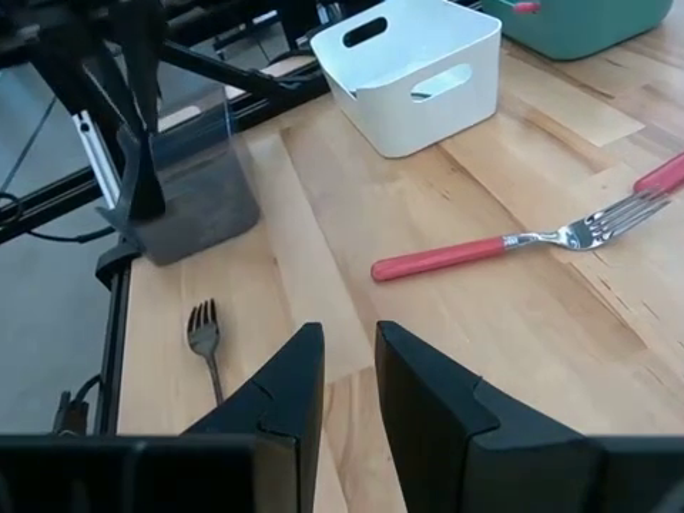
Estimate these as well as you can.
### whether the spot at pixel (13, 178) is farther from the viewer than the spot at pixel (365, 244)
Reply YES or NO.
YES.

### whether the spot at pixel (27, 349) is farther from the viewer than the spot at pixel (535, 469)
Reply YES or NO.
YES.

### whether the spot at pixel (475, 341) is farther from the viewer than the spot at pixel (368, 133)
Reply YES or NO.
NO.

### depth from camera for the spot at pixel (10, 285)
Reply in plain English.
The z-distance from the camera to the spot at pixel (10, 285) is 220cm.

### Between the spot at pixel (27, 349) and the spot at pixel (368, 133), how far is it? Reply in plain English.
The spot at pixel (368, 133) and the spot at pixel (27, 349) are 194cm apart.

